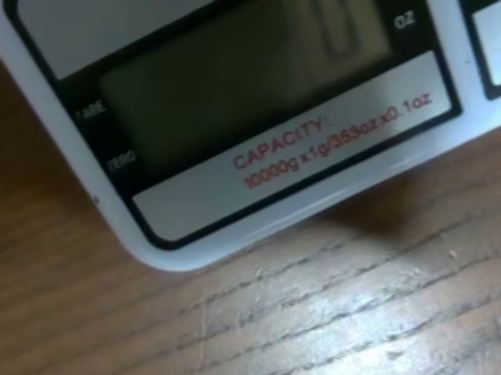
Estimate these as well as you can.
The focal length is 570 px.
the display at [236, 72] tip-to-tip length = 2.0 inches
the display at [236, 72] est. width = 0.8 inches
